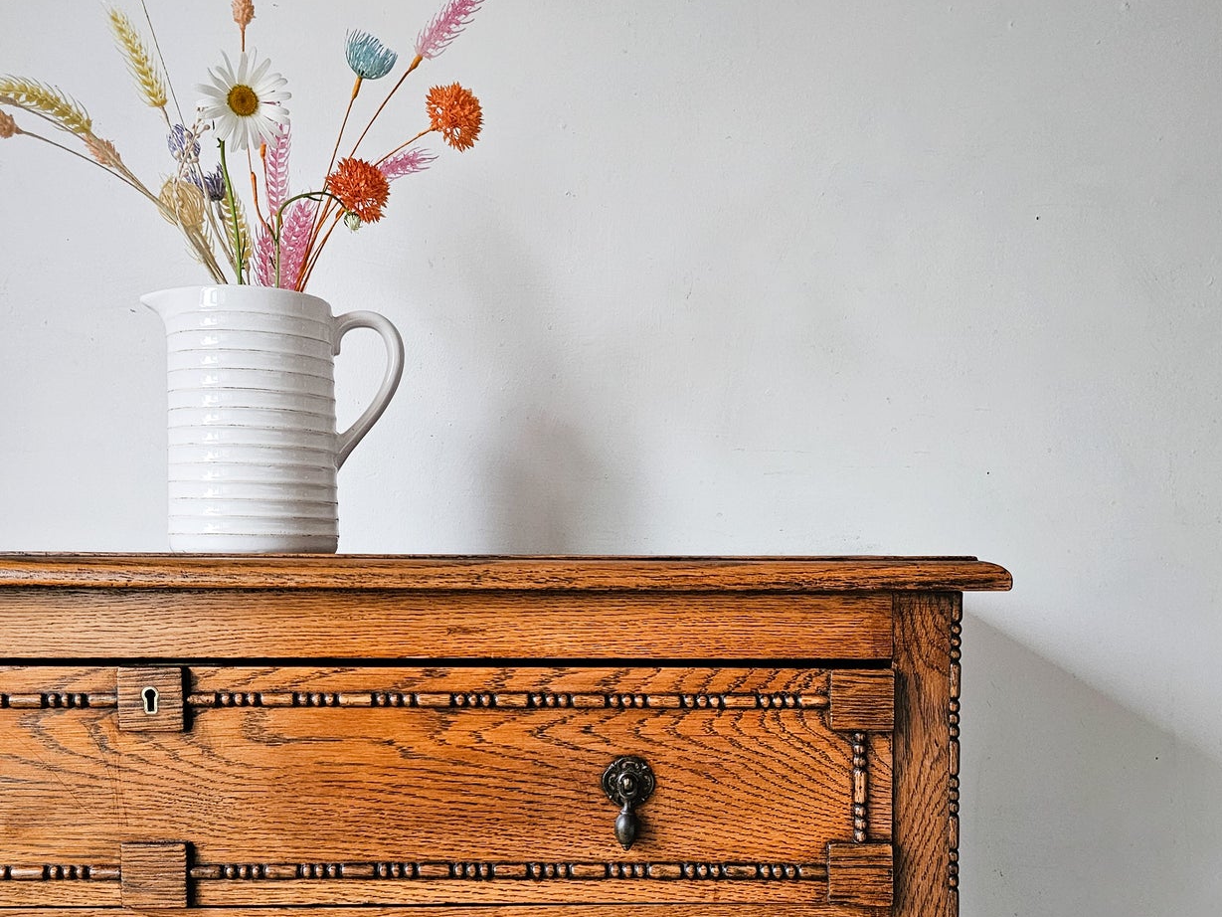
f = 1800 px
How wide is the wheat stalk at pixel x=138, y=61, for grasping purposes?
0.02 m
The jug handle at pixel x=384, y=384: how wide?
0.05 m
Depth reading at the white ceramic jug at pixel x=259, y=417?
1.24 m
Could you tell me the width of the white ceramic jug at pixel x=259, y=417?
0.18 m
